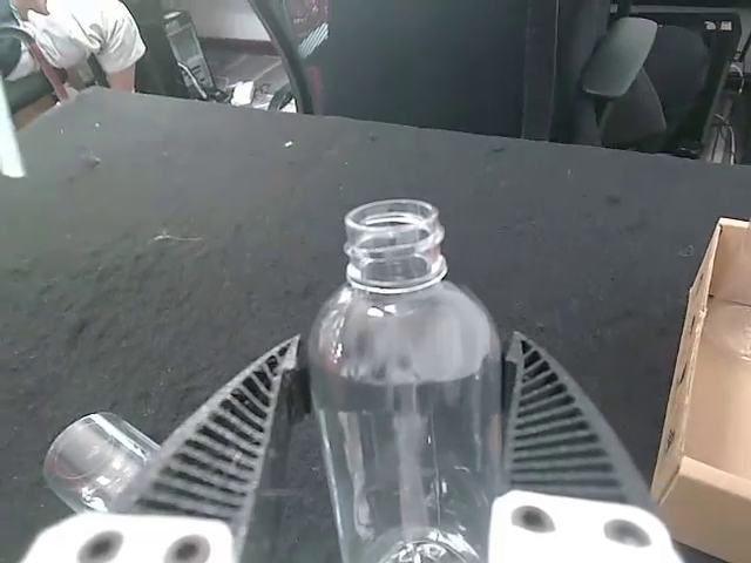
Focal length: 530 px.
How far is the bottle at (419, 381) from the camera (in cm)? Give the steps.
Real size ≈ 4.4 cm
Edges: (311, 381), (500, 381)
Size in pixels = 500 − 311 = 189 px
Distance from the camera = focal length × real size ÷ size in pixels = 530 × 4.4 ÷ 189 = 12.3 cm
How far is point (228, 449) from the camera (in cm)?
9.9
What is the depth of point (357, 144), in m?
0.523
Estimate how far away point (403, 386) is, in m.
0.116
